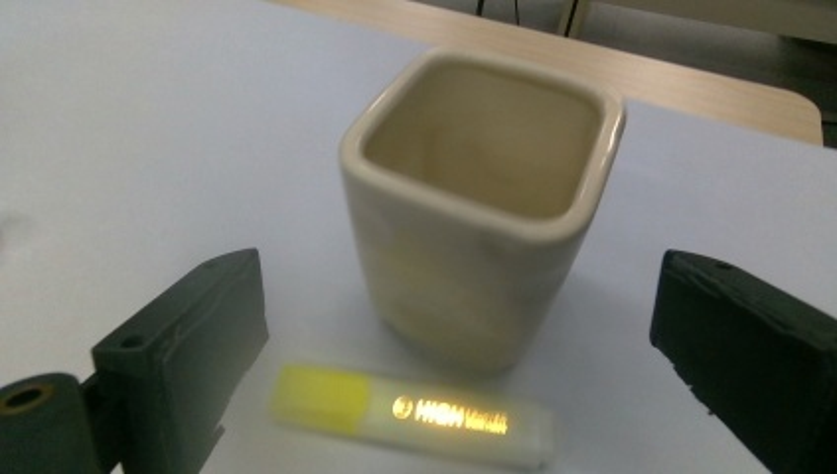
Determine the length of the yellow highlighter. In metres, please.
0.123 m
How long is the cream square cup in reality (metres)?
0.129 m
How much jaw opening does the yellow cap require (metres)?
0.025 m
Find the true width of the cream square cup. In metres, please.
0.080 m
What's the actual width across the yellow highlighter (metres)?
0.025 m
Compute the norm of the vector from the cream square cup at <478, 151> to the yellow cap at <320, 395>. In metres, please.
0.129 m
